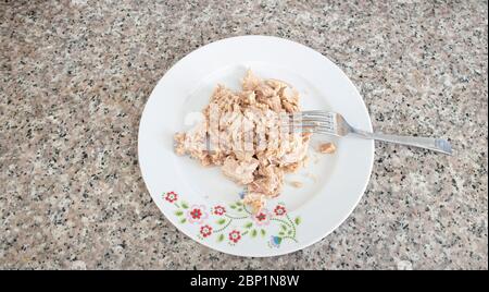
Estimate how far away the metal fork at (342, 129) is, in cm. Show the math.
Endpoints: (286, 117), (448, 141)
Actual size ~ 16.7 cm
Size in pixels = sqrt((448 - 286)**2 + (141 - 117)**2) = 164 px
Focal length ~ 450 px
Depth = focal length * actual size / size in pixels = 450 * 16.7 / 164 = 45.8 cm
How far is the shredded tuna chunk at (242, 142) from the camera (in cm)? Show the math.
Endpoints: (292, 87), (225, 175)
Actual size ~ 11.1 cm
Size in pixels = sqrt((292 - 225)**2 + (175 - 87)**2) = 111 px
Depth = focal length * actual size / size in pixels = 450 * 11.1 / 111 = 45.0 cm
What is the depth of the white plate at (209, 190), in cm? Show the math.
Endpoints: (137, 145), (375, 145)
Actual size ~ 23.9 cm
Size in pixels = 375 - 137 = 238 px
Depth = focal length * actual size / size in pixels = 450 * 23.9 / 238 = 45.2 cm
